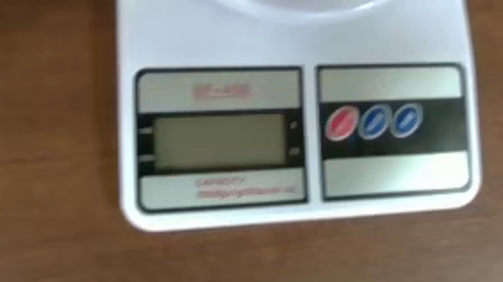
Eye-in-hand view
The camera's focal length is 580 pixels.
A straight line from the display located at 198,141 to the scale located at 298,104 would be 4.4 centimetres long.
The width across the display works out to 2.1 centimetres.
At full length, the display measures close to 5.1 centimetres.
